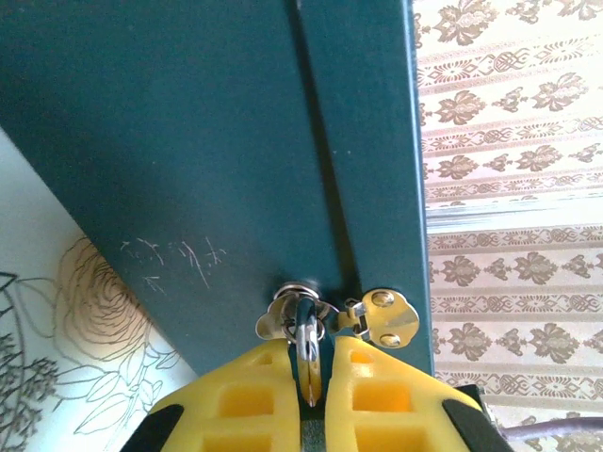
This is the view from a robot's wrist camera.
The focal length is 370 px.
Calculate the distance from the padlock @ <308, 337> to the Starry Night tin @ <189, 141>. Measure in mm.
Just about 46 millimetres.

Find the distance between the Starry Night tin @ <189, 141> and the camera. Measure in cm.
The camera is 7.0 centimetres from the Starry Night tin @ <189, 141>.

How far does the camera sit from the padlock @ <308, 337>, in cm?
Its depth is about 7.8 centimetres.

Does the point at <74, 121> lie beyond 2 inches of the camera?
Yes

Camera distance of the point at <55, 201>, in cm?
Depth: 9.0 centimetres.

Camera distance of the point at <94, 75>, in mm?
About 65 millimetres from the camera.

